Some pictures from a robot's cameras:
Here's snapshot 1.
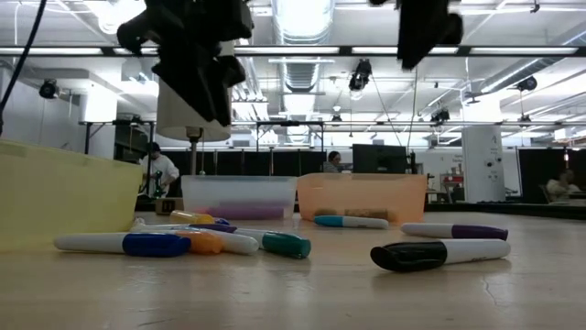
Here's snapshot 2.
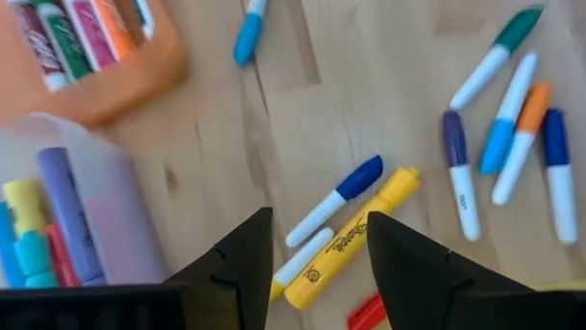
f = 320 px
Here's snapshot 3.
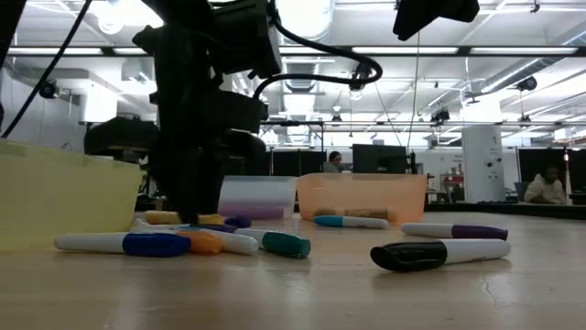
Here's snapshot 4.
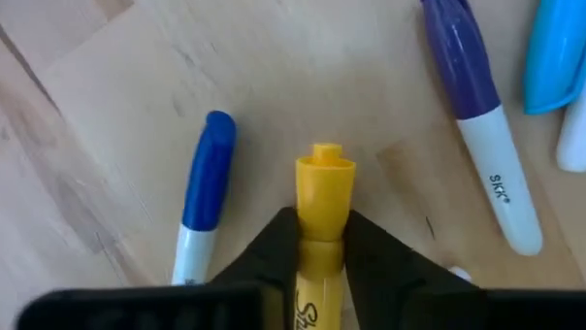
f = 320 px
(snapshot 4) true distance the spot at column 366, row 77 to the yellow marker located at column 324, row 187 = 3.9cm.
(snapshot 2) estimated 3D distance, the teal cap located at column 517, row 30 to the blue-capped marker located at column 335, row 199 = 16.9cm.
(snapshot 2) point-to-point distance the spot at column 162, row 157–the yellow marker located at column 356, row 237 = 15.6cm.
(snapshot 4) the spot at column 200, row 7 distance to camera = 10.0cm.
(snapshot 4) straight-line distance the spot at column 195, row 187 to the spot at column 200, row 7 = 5.7cm.
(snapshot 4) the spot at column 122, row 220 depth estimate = 11.8cm.
